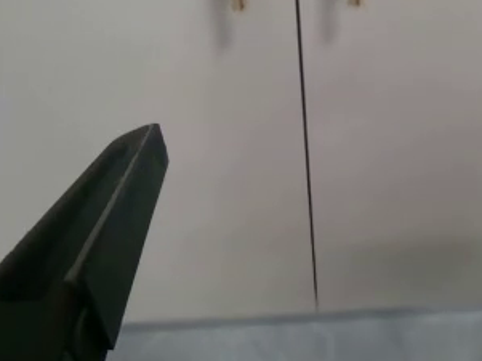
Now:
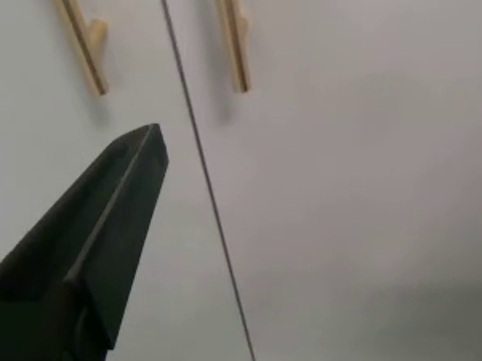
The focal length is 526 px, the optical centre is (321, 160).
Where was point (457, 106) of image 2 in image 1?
out of view
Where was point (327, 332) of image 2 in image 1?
[382, 252]
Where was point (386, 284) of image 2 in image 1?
[439, 200]
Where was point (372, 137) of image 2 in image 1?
[444, 51]
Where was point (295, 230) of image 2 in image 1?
[369, 144]
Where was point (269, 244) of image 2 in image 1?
[345, 159]
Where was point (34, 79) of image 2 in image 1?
out of view
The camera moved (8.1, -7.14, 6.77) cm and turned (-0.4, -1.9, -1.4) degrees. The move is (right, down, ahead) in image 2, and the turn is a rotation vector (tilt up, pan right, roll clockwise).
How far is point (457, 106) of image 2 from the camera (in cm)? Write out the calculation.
Same point in image 1: out of view, so can't triangulate
Estimated depth ≈ 33.4 cm
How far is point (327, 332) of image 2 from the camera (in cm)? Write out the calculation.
Same point in image 1: (382, 252)
Lens distortion: small
With the camera's turn undone = (382, 252) rotated by (0.4, 1.9, 1.4) degrees = (397, 250)
Parallax in y = 250 − 332 = -82 px
Pixels from centre = 250 − 160 = 90 px
Depth = (focal length × move down − pixels from centre × move ahead) ÷ parallax = (526 × (-7.14) − 90 × 6.77) ÷ (-82) = (-3755.64 − 609.3) ÷ (-82) = -4364.94 ÷ (-82) = 53.2 cm
